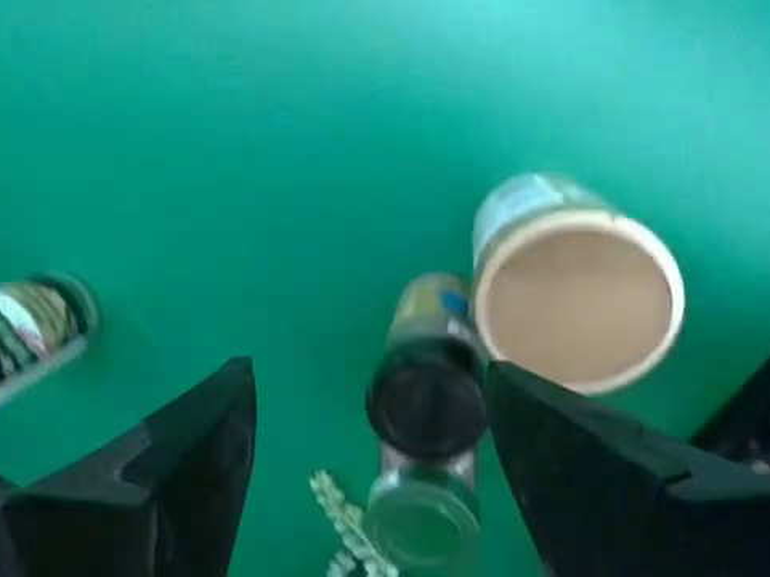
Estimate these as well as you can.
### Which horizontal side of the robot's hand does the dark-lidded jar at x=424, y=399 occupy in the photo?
right

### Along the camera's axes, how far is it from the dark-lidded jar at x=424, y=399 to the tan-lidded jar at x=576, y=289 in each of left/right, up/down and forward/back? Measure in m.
0.036 right, 0.038 up, 0.033 back

